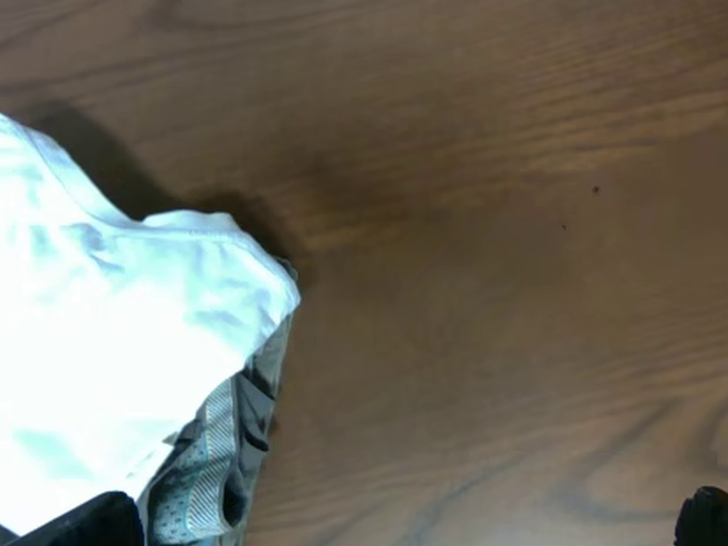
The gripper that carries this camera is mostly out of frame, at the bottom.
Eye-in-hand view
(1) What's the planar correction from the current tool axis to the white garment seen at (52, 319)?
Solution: 19.7 cm left; 6.6 cm down
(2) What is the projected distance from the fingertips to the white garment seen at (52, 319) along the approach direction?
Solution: about 20.8 cm
